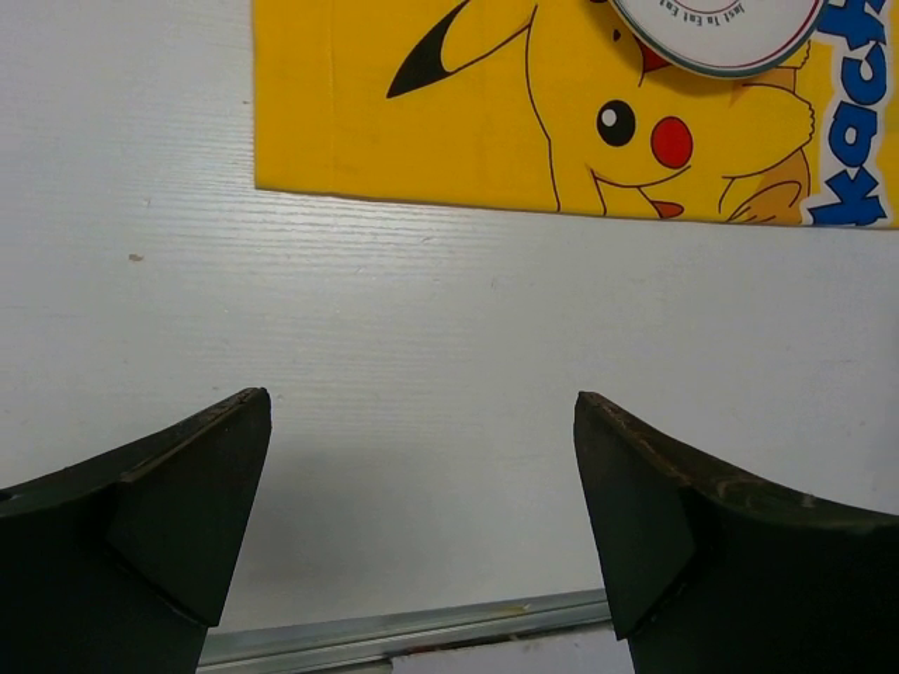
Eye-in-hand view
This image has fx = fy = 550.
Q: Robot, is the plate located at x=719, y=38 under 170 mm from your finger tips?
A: No
